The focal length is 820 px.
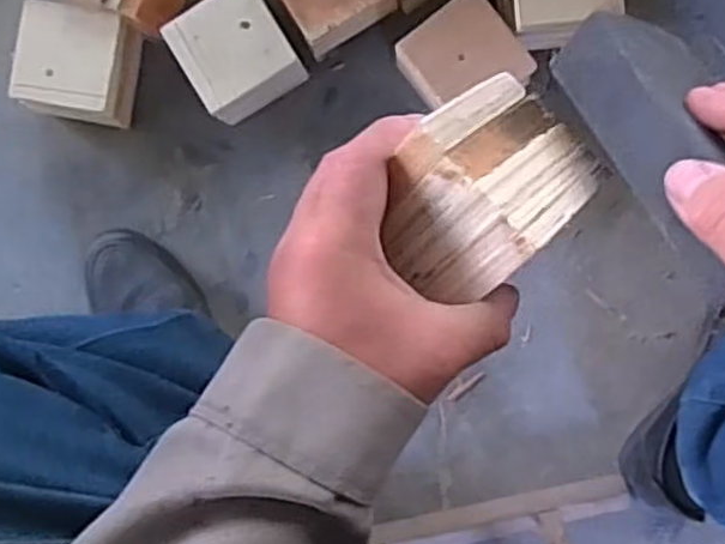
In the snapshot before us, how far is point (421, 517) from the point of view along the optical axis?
78.6 centimetres

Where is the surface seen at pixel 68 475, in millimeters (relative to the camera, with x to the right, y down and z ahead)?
(-133, 92, 370)

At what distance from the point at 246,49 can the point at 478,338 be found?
1.537 feet

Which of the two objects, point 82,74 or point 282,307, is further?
point 82,74

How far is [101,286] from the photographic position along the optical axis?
776 mm

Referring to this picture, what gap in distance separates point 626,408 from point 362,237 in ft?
1.752

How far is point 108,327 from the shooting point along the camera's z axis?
2.035ft

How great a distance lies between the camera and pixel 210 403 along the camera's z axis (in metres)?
0.343

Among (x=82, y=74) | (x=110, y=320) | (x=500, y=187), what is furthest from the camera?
(x=82, y=74)

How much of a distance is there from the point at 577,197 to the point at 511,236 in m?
0.051

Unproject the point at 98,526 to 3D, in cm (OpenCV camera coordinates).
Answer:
(-10.4, 10.0, 32.2)

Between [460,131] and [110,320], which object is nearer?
[460,131]

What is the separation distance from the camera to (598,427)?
0.788m

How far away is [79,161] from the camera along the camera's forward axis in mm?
824

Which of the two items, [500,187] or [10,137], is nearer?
[500,187]

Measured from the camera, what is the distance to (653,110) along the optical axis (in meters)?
0.343

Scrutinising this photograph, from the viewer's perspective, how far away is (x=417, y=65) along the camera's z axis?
716mm

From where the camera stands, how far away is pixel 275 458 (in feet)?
1.053

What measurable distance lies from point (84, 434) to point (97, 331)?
21.8cm

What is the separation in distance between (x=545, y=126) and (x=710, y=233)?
110 mm

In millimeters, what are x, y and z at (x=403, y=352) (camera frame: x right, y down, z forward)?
(17, 33, 337)

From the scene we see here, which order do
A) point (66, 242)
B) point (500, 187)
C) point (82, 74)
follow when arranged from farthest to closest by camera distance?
point (66, 242) > point (82, 74) > point (500, 187)
